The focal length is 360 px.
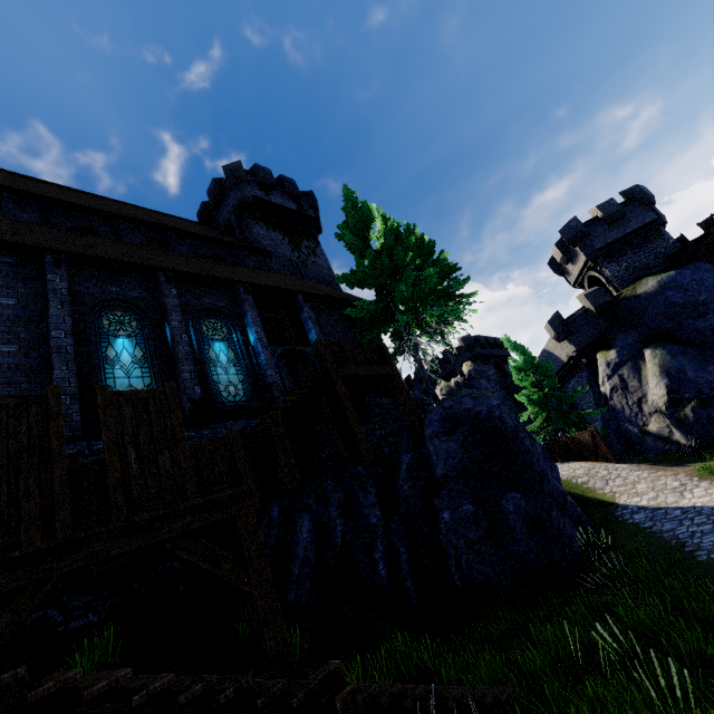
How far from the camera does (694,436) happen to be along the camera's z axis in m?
18.9

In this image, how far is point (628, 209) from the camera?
1093 inches

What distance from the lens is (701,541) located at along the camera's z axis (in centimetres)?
921

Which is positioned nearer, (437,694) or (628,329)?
(437,694)

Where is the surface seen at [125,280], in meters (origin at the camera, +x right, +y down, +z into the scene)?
(-7.78, -2.57, 12.00)

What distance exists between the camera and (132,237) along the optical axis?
16703 millimetres

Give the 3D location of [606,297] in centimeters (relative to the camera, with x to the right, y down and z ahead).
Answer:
(1832, -439, 2623)

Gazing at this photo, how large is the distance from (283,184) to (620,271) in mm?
26536

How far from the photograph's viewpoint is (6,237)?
33.4 feet

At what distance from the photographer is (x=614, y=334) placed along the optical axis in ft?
83.3

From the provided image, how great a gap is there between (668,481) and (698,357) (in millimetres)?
10014

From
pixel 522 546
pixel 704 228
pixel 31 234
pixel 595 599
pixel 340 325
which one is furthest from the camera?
pixel 704 228

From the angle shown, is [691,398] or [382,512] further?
[691,398]

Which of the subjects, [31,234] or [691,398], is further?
[691,398]

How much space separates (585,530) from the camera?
11914 mm

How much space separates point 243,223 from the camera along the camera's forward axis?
80.8ft

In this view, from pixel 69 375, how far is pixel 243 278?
7.91m

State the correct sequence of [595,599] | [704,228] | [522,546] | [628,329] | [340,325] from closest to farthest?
[595,599], [522,546], [340,325], [628,329], [704,228]

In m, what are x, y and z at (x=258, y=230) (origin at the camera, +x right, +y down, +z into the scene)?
(-6.56, -8.41, 23.72)

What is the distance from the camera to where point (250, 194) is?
24234 millimetres

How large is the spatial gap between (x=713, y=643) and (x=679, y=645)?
70 centimetres

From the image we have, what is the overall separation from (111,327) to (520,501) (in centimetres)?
1351

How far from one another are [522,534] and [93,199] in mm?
24988
